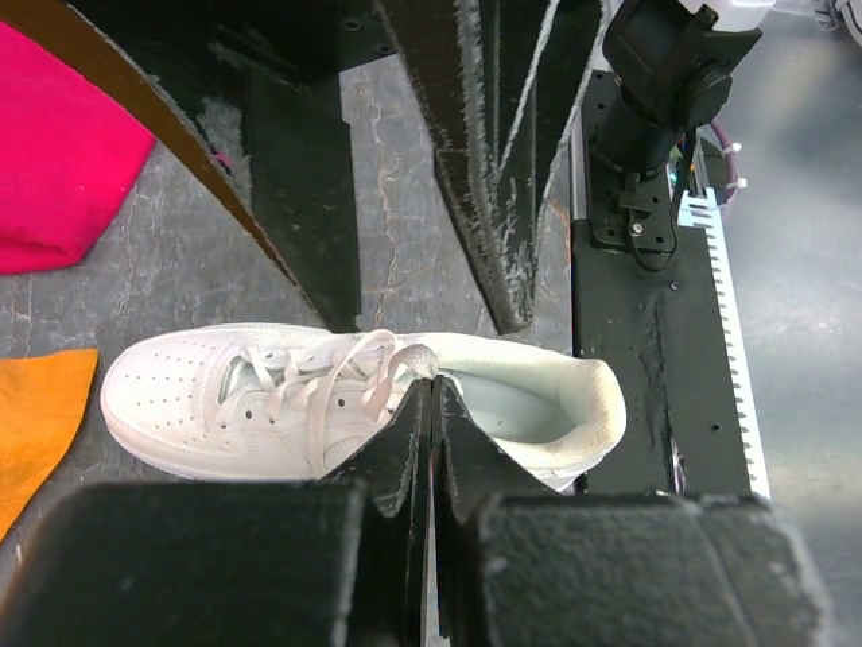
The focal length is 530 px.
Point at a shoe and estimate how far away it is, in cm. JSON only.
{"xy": [237, 401], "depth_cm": 26.1}
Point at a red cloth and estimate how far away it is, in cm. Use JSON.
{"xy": [73, 148], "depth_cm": 38.6}
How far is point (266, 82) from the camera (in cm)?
13.0
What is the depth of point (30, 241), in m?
0.35
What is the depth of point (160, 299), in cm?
36.2
